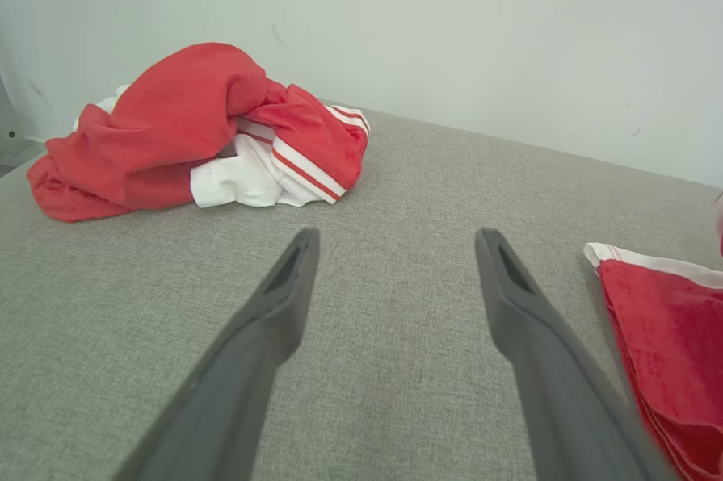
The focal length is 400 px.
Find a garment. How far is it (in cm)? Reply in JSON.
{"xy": [115, 169], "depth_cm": 21.8}
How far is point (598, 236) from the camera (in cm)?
29.3
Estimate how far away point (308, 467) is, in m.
0.154
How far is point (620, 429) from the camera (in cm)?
5.4
